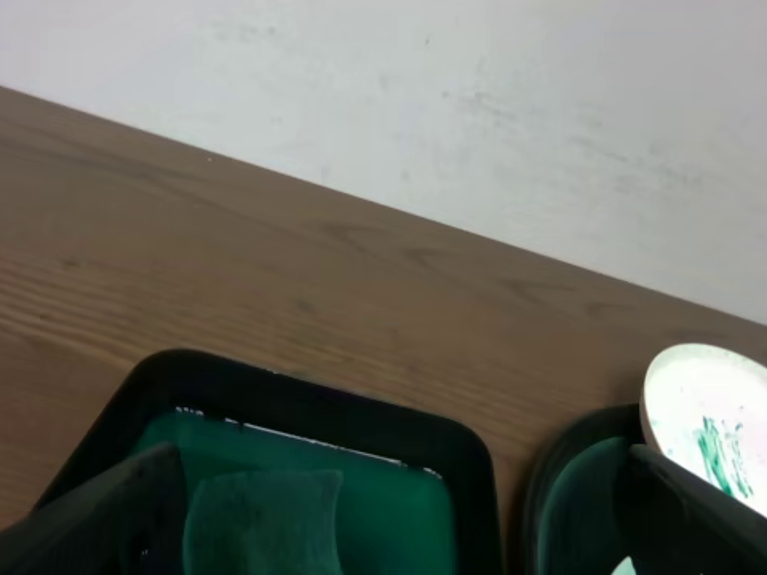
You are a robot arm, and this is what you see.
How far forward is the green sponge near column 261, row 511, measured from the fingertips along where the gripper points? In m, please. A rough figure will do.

0.09 meters or so.

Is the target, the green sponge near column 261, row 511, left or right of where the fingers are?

Hmm, left.

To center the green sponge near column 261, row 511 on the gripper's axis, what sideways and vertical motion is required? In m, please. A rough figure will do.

Move the gripper 0.06 meters to the left and 0.11 meters down.

